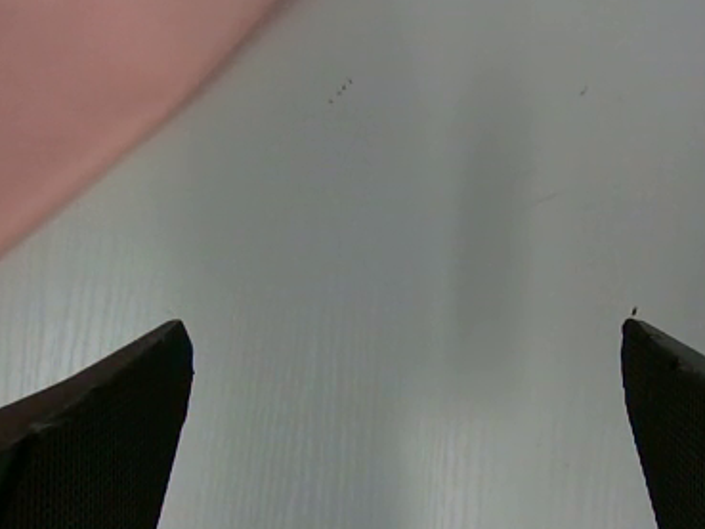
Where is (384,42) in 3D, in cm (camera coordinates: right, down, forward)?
(1.4, -9.6, 31.7)

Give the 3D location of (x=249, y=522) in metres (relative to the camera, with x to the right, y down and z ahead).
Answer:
(-0.041, 0.103, 0.311)

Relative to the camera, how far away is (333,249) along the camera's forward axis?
314 mm

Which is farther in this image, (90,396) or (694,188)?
(694,188)

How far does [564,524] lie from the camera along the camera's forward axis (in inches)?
12.12

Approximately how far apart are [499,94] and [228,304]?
0.145m

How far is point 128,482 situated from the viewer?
0.120 metres

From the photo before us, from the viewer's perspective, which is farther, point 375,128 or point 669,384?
point 375,128

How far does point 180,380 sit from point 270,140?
0.186 m

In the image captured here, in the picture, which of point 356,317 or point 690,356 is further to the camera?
point 356,317

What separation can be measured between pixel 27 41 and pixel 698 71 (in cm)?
29.0

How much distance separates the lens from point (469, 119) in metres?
0.315

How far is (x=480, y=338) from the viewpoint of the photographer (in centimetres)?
31.1

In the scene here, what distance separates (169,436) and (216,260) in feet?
0.590

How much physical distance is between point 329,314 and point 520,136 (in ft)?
0.363

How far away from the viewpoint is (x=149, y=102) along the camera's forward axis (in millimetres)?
319

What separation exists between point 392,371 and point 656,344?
0.630ft

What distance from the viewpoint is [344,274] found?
0.314 meters

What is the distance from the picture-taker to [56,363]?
315 mm

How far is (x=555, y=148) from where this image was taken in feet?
1.030

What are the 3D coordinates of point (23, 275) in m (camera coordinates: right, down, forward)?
(-0.134, 0.004, 0.317)
